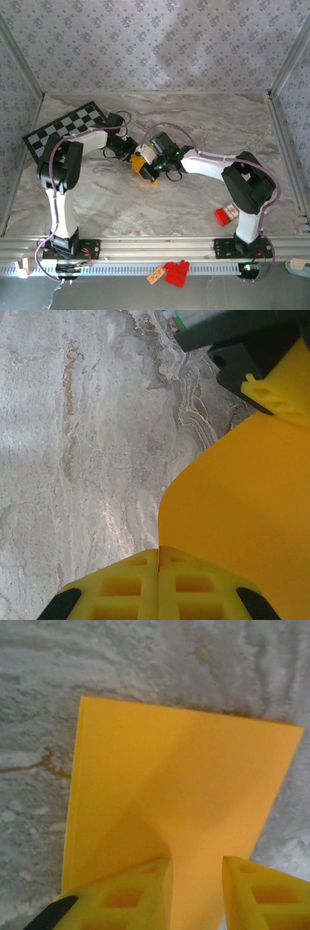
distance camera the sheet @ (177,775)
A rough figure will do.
3 inches
